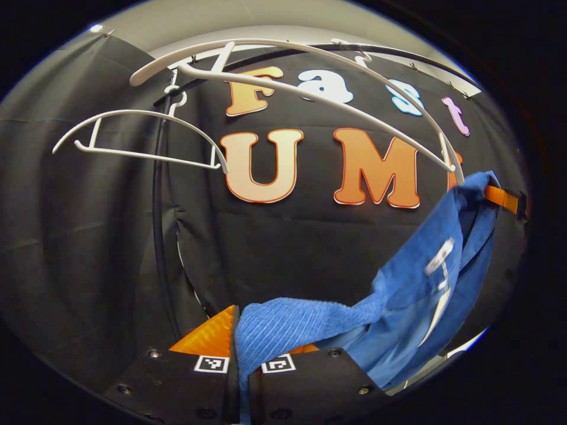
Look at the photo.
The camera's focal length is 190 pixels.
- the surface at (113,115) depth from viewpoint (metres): 0.381
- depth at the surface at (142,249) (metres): 0.549
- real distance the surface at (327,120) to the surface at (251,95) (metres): 0.340
